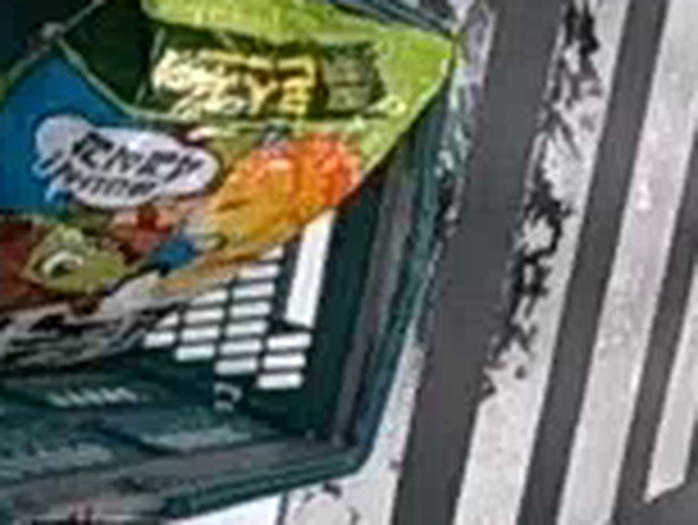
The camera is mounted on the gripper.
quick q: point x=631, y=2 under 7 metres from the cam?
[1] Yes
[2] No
[1]

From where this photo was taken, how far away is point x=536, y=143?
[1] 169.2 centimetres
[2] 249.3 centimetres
[2]

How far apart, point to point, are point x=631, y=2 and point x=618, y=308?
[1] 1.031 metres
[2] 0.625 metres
[1]

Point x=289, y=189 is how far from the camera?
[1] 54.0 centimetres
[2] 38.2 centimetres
[2]

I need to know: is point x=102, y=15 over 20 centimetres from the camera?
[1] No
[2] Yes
[2]

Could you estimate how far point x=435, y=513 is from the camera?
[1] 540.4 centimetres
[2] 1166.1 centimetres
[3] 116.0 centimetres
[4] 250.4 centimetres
[4]

